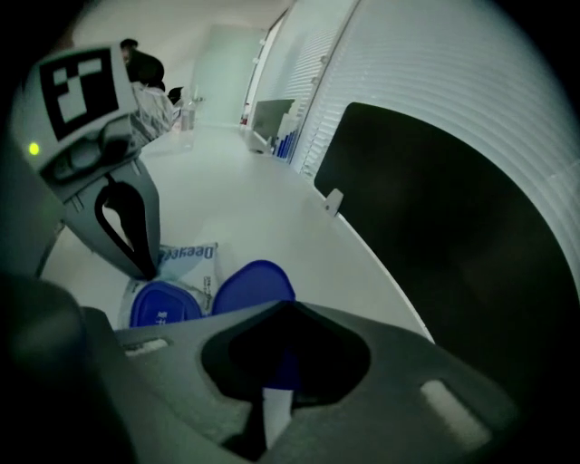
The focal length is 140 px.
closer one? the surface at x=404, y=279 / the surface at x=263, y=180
The surface at x=404, y=279
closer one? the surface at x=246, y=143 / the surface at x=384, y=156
The surface at x=384, y=156
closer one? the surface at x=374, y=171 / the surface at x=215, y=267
The surface at x=215, y=267
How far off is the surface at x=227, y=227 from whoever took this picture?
20.0 cm
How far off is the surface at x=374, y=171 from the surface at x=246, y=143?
62.2 cm
